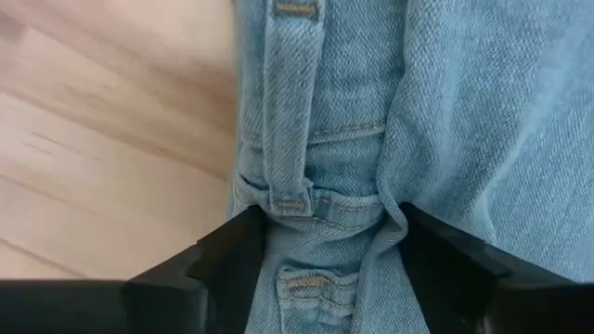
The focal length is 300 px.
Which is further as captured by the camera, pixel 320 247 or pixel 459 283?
pixel 320 247

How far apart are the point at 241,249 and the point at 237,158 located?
0.033 m

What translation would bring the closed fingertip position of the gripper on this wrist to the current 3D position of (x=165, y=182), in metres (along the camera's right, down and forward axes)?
(-0.062, -0.013, 0.008)

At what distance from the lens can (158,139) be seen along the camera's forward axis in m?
0.112

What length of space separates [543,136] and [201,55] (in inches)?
4.87

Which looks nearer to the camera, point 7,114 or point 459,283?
point 459,283

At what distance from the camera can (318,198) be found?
92mm

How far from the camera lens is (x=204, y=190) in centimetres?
12.1

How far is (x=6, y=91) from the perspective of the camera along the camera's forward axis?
0.097m

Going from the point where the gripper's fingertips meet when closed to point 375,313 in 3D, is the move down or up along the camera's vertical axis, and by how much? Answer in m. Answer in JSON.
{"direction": "down", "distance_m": 0.033}

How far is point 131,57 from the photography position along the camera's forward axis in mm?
104

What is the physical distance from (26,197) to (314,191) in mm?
104

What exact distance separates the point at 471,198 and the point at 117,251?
134mm

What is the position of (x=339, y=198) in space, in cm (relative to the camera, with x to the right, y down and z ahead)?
(1.2, 0.9, 9.1)

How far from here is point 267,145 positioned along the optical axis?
0.089 meters

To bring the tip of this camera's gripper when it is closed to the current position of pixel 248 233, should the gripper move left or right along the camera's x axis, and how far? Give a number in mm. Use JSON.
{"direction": "left", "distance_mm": 24}

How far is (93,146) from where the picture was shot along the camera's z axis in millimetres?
108

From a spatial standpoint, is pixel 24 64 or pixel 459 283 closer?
pixel 459 283

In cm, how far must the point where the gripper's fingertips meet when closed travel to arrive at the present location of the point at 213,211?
4.8

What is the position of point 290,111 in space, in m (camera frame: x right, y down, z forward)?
(-0.002, -0.016, 0.086)

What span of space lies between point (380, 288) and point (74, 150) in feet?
0.390

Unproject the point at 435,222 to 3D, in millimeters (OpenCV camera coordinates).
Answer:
(40, 16, 88)

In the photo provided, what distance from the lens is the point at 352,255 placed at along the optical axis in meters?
0.101

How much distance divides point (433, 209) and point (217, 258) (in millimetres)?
74

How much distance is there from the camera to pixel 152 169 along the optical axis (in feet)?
0.376
